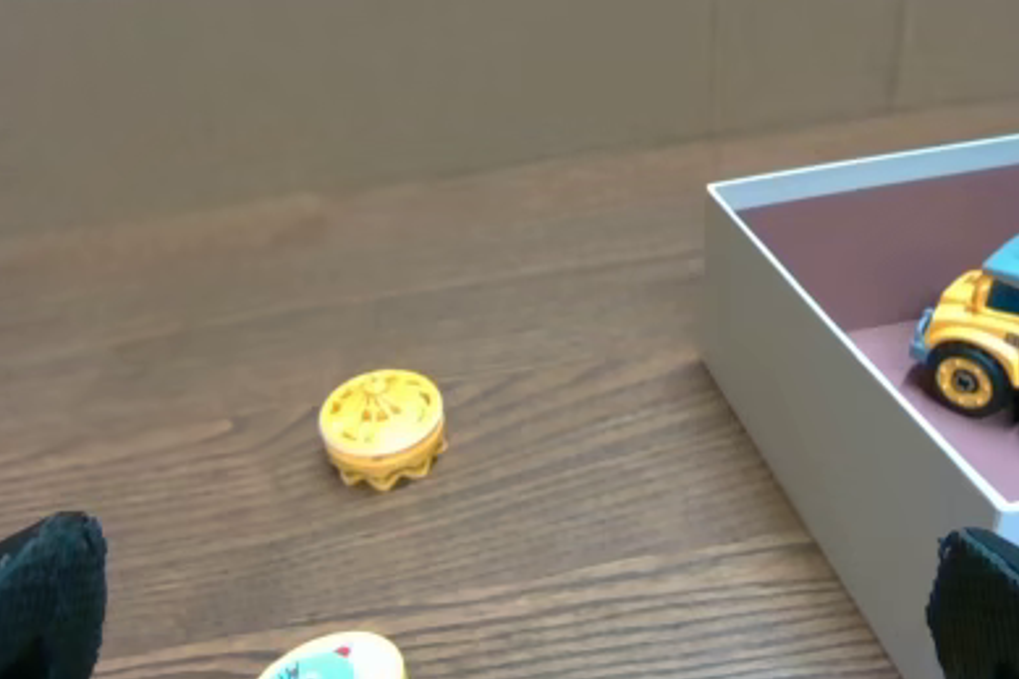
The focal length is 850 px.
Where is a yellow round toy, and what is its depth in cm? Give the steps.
Pixel: (383, 412)
Endpoints: (320, 429), (444, 429)
Size in the image = 444 - 320 = 124 px
Real size ~ 4.9 cm
Depth = focal length * real size / size in the image = 850 * 4.9 / 124 = 33.6 cm
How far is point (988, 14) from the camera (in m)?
0.622
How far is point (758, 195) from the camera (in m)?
0.359
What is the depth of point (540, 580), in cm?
29.8
